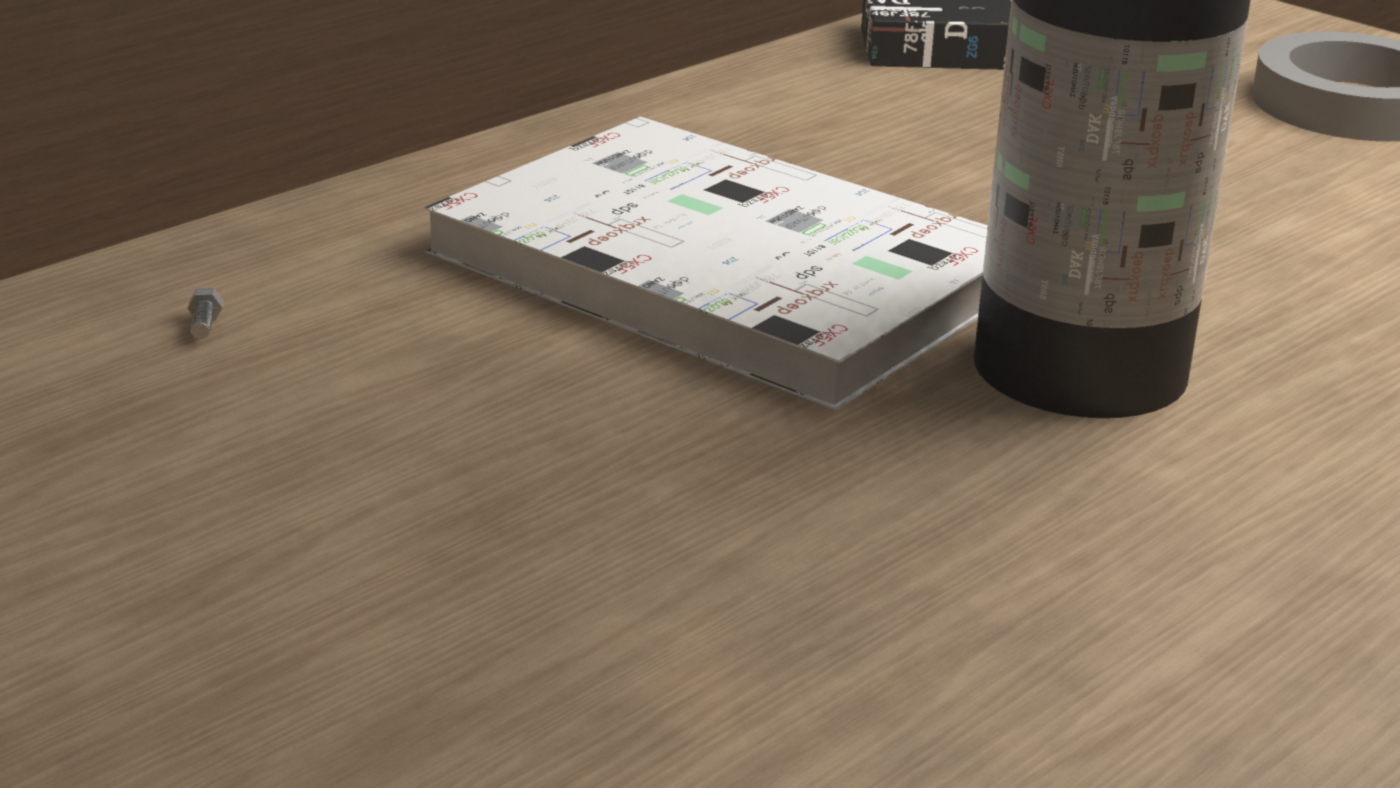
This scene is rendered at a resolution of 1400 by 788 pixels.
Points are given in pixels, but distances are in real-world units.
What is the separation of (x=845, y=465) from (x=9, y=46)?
2.850m

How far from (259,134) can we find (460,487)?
236.7 cm

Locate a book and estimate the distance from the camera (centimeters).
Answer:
(725,256), 89.2 centimeters

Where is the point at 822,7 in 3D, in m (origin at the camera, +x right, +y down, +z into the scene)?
(0.214, -0.675, 3.635)

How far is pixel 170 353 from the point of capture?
0.845m

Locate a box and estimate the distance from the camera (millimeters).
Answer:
[936, 33], 1170 millimeters

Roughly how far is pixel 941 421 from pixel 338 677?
274 mm

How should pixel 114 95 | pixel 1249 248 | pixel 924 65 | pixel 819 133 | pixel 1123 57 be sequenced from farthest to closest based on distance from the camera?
pixel 114 95 → pixel 924 65 → pixel 819 133 → pixel 1249 248 → pixel 1123 57

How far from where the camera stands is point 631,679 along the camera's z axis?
660 mm

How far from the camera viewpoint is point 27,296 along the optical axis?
88.6 cm

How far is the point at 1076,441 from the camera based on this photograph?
0.805 meters

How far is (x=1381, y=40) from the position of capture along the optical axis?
1174 millimetres

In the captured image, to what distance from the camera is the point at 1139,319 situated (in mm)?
803

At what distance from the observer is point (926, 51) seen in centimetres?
117.5

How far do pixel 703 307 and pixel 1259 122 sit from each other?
420 millimetres

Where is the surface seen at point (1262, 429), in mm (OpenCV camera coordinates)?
(221, 14, 819)

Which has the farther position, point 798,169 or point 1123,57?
point 798,169

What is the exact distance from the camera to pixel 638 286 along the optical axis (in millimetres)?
864

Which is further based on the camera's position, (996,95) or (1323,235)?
(996,95)
